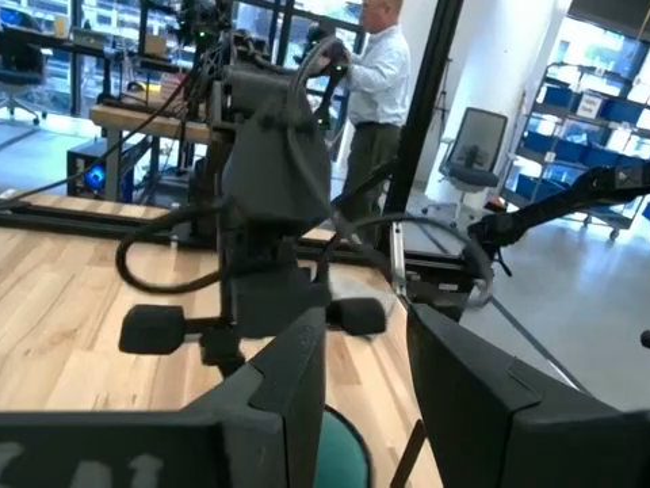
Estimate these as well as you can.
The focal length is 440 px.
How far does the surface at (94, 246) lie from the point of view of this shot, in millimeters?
Around 743mm
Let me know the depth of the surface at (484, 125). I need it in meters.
Around 4.073m
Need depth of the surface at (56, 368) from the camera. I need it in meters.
Around 0.477m
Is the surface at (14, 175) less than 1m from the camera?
No
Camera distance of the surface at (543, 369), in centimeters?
Around 237.9cm
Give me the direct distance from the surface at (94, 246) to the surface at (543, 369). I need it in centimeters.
Around 238.0cm
